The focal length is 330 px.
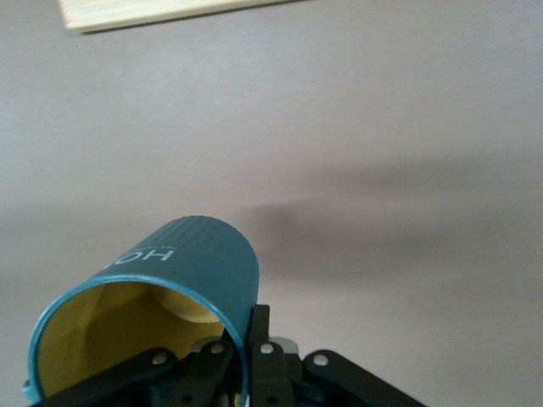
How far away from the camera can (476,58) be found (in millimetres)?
279

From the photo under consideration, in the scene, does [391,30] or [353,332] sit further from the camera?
[353,332]

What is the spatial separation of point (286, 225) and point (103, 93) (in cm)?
22.3

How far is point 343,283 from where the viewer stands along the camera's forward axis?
1.142 ft

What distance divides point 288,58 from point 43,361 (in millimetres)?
276

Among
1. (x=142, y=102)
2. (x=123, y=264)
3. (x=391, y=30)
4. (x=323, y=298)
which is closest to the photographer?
(x=123, y=264)

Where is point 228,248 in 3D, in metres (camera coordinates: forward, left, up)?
(0.159, 0.022, -0.021)

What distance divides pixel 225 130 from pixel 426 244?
0.752ft

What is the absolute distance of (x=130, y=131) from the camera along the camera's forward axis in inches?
12.90

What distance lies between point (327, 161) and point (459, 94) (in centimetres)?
12.8

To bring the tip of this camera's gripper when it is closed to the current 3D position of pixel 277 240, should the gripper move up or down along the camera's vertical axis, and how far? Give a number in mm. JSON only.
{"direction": "up", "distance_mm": 23}

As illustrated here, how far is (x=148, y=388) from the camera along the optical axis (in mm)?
102

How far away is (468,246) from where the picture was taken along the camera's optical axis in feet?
1.061

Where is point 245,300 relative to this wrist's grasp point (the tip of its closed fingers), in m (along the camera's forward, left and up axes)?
(-0.023, 0.001, 0.019)

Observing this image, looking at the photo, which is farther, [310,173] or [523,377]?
[523,377]

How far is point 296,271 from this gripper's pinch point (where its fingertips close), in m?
0.189

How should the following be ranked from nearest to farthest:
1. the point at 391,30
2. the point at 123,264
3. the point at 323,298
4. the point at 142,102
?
the point at 123,264 → the point at 391,30 → the point at 142,102 → the point at 323,298

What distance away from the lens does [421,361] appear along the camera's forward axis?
0.364 meters

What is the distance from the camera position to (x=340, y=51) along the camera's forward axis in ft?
0.947

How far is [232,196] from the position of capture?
0.335 meters

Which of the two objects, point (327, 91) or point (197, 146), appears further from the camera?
point (197, 146)

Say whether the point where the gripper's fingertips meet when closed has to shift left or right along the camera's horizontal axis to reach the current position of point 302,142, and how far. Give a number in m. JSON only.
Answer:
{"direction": "right", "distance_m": 0.038}

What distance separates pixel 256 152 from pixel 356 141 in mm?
96

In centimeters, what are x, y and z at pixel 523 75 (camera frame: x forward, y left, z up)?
(27.9, -21.4, 11.1)

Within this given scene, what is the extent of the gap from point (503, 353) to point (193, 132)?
401 millimetres

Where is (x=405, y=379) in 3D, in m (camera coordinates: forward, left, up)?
(0.372, -0.151, -0.200)

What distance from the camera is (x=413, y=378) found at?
14.59 inches
